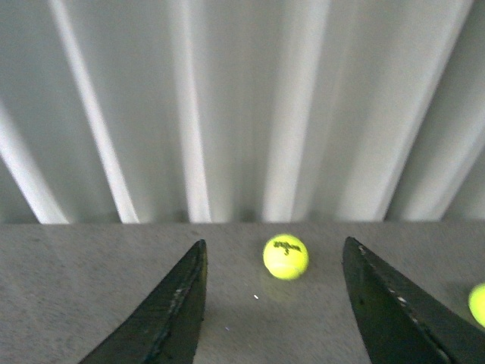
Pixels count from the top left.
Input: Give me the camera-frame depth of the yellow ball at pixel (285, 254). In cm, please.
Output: approx. 46 centimeters
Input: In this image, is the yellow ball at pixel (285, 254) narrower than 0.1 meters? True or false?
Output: true
